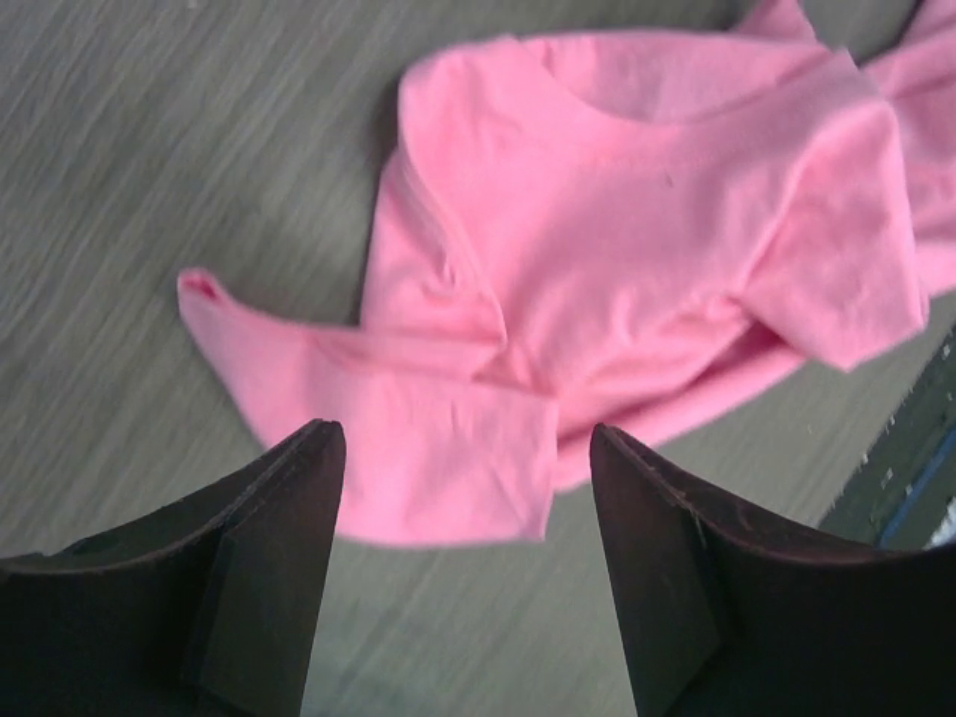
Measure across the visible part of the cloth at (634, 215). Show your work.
Actual span ≈ 29.2 cm
Edges: (249, 425), (875, 85)
Span in pixels = √((875 − 249)² + (425 − 85)²) = 712 px
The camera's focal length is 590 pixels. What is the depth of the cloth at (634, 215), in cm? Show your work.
Distance = focal length × actual span / span in pixels = 590 × 29.2 / 712 = 24.2 cm
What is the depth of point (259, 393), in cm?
23.9
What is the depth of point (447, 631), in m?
0.299
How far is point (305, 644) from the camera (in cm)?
11.4
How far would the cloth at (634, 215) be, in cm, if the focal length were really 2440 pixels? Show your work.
Distance = focal length × actual span / span in pixels = 2440 × 29.2 / 712 = 100.1 cm
